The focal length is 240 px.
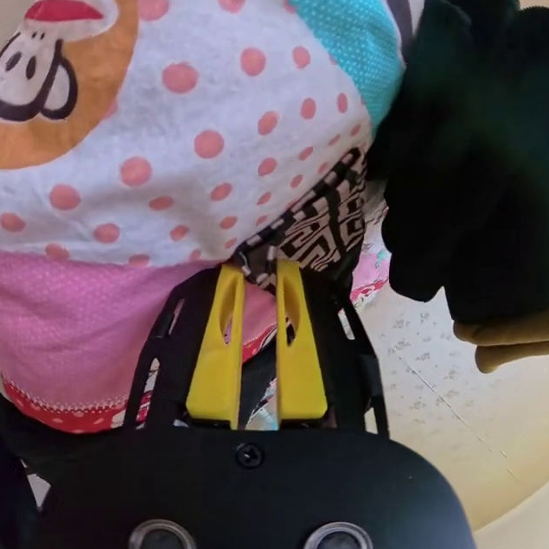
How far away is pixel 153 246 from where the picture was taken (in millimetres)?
106

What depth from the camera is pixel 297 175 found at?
130 millimetres

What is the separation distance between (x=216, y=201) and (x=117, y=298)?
2.96 inches

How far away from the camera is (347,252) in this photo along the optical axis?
260 millimetres

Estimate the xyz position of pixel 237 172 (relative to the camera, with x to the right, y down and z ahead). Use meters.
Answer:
(-0.015, -0.042, 0.095)

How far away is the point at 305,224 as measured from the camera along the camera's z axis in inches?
7.04

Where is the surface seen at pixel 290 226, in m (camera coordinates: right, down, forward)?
(0.011, -0.034, 0.171)

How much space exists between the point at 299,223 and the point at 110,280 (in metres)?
0.128

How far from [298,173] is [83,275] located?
0.123 metres

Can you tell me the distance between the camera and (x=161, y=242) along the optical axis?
10.7 centimetres

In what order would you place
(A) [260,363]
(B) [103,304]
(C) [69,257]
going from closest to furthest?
(C) [69,257], (B) [103,304], (A) [260,363]

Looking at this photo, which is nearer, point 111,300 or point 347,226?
point 111,300

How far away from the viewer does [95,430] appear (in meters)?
0.174

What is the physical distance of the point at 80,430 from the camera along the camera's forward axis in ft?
0.528

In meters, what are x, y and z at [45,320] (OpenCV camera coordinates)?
(-0.116, 0.025, 0.089)

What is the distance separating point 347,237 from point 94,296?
0.218 metres

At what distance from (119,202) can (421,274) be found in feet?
0.733

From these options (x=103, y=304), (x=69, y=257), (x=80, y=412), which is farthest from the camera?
(x=80, y=412)

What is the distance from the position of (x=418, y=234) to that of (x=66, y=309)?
24.3 centimetres

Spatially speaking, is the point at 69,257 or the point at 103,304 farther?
the point at 103,304

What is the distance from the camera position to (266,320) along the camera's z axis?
1.003 feet

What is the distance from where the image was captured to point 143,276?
117mm

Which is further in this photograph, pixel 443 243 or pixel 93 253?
pixel 443 243
